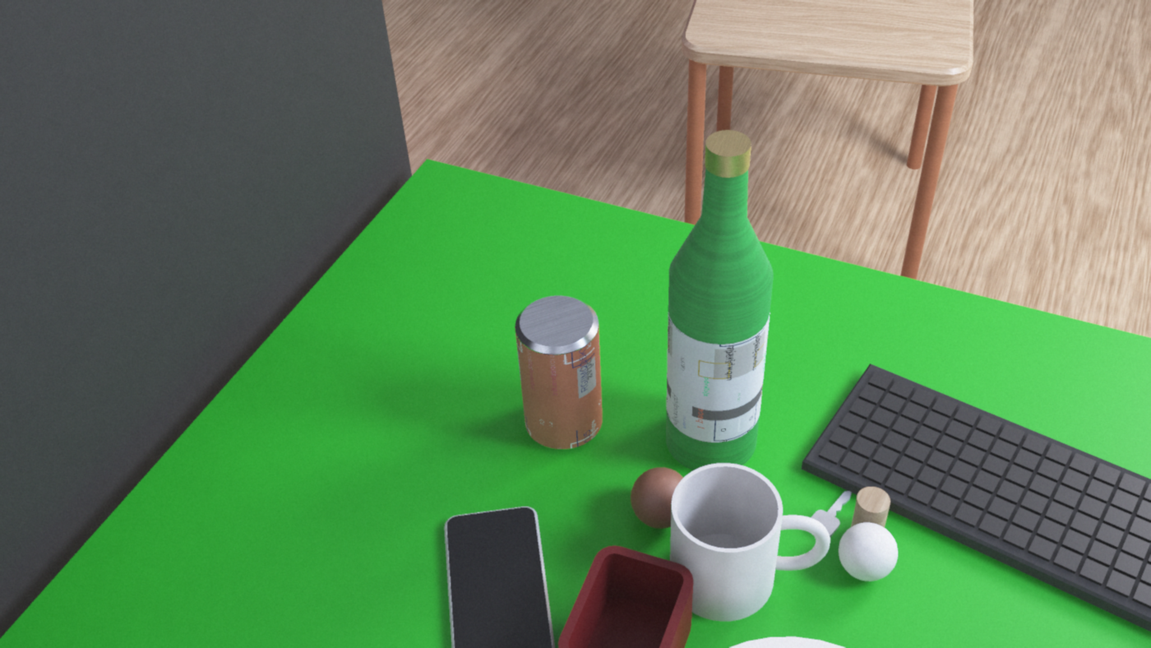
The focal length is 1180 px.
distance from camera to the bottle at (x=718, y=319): 84.0 centimetres
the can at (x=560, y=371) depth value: 91.6 centimetres
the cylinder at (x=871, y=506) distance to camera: 88.1 centimetres
